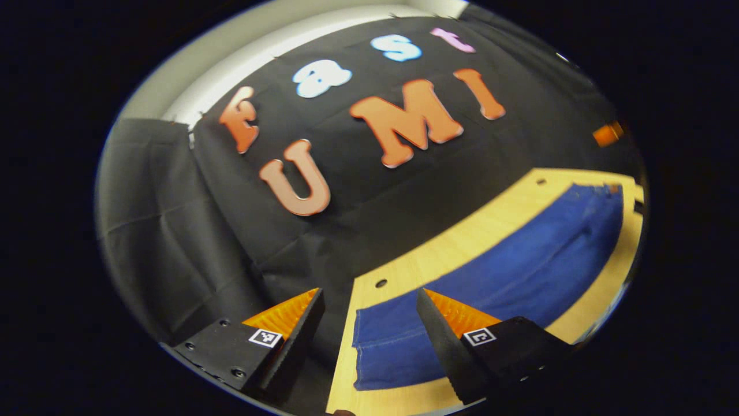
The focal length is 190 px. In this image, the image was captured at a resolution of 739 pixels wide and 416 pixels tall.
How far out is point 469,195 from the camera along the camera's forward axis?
0.637 metres

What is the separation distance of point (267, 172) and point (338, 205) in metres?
0.337

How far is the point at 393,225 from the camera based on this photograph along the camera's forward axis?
2.218 ft

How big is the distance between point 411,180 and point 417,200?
3.36 inches

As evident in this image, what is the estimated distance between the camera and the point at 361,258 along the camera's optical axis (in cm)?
71.7

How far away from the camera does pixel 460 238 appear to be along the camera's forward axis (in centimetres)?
66.0

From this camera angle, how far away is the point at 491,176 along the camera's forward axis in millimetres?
611

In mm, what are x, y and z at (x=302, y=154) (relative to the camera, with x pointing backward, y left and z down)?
(-620, 244, -240)

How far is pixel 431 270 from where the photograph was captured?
0.597m

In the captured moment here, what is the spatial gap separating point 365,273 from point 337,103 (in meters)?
0.782

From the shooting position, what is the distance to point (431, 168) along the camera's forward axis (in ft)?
2.016

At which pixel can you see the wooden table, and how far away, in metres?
(456, 245), 0.638 metres

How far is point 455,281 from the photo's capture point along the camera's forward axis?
1.524 ft

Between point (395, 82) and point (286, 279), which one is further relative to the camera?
point (286, 279)

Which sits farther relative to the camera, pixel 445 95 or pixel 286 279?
pixel 286 279

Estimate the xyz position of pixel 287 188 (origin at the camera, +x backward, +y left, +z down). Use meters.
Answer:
(-0.651, 0.310, -0.101)

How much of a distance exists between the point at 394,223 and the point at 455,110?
0.559 m
